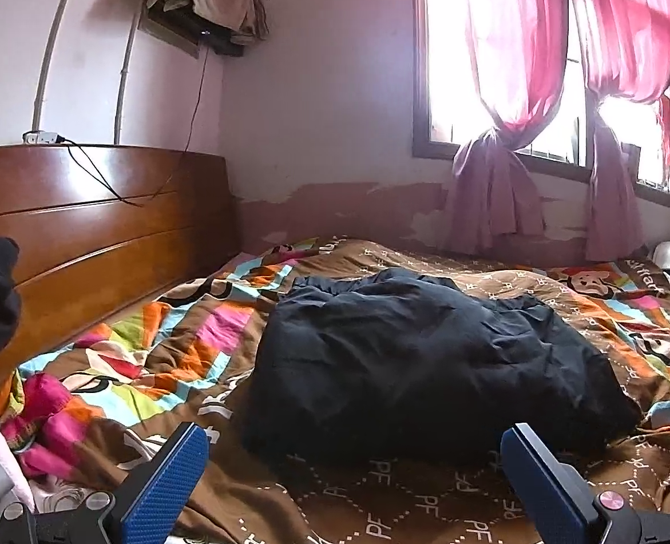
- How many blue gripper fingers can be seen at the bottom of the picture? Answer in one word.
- Two
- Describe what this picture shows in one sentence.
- A dark garment lies on a bed with a colourful patterned cover, next to a wooden headboard and a window with pink curtains, with two blue gripper fingers in the foreground.
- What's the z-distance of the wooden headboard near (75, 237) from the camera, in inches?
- About 28.8 inches
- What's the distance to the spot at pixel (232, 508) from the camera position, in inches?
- About 10.8 inches
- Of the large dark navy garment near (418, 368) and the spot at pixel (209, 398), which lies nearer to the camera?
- The large dark navy garment near (418, 368)
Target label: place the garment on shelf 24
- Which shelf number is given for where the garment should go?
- The garment should go on shelf 24.
